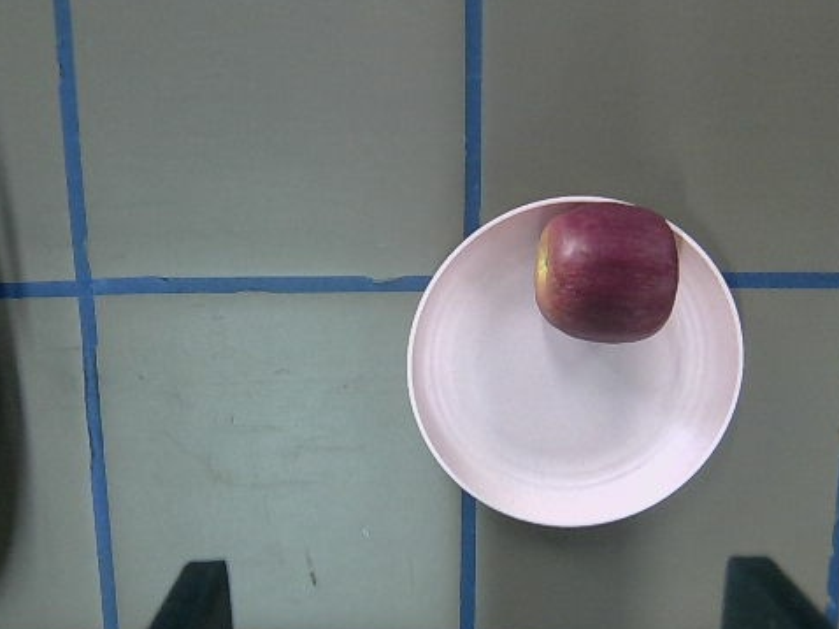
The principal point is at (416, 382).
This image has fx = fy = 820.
Q: From the gripper camera's point of view, where exactly is the dark red apple? Please answer with x, y, z in cm using the axes x right, y down, z forward.
A: (9.7, -5.9, 42.0)
